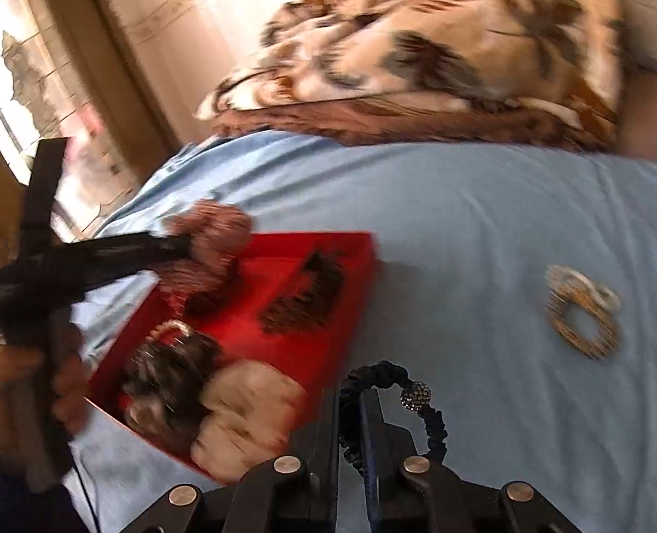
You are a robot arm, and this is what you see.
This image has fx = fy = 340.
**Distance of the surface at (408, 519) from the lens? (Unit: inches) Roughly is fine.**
2 in

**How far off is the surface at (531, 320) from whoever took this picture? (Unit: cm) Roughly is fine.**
22 cm

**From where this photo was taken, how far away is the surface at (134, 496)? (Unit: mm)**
192 mm

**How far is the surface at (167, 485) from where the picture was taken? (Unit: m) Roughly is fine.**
0.20 m

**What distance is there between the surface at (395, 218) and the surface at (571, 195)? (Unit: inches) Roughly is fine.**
8 in

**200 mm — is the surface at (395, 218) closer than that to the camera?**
nope

